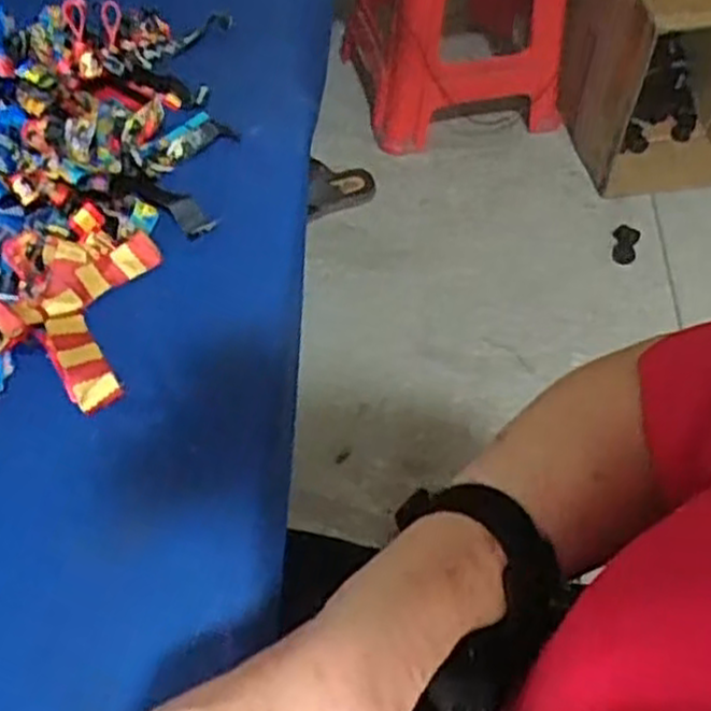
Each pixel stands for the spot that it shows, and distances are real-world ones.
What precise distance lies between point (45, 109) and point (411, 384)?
34.06 inches

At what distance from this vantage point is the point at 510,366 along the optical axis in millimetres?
1428

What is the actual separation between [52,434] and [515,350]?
105.3cm

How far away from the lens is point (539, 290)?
4.931ft

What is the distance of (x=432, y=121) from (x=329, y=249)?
37.4 centimetres

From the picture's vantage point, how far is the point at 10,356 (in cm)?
50.7

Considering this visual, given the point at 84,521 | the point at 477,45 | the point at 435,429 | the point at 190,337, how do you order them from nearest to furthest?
the point at 84,521, the point at 190,337, the point at 435,429, the point at 477,45

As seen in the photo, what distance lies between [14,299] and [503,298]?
109.7 centimetres

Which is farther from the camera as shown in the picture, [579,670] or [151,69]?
[151,69]

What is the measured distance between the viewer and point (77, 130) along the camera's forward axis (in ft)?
1.923

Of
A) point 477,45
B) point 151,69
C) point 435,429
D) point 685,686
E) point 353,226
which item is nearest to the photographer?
point 685,686

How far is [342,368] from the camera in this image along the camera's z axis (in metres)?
1.351

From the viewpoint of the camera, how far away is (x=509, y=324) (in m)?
1.436

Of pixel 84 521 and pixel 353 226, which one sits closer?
pixel 84 521

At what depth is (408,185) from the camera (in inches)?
65.34

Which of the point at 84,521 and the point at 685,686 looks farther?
the point at 84,521

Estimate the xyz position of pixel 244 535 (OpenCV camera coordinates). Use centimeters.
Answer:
(-6.3, 10.2, 47.8)

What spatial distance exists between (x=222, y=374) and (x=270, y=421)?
43 millimetres

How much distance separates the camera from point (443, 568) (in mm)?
331

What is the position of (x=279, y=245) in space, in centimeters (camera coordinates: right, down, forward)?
(-5.6, -8.1, 60.2)

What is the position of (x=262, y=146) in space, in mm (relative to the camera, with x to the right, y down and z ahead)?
(-73, -164, 639)

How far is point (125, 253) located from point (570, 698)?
0.413 meters

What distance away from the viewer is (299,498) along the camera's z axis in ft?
4.165
